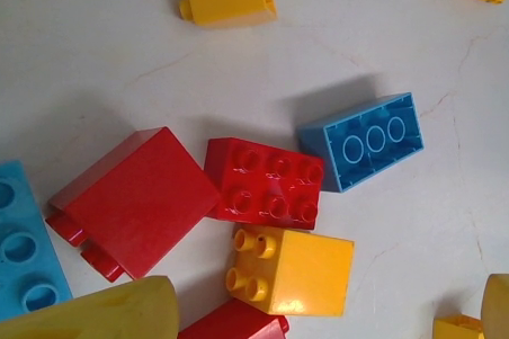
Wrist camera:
Whats the length of the yellow lego located at [289, 271]
Answer:
Around 0.048 meters long.
Would the yellow lego located at [289, 271] make it through a 0.02 meters-wide passage? Write 1 for yes and 0 for no.
Answer:
0
How far is the long blue lego located at [362, 140] from where the picture was taken?
Answer:
Its depth is about 0.213 meters.
What's the depth of the red block located at [134, 204] in this frame?
Answer:
Approximately 0.134 meters.
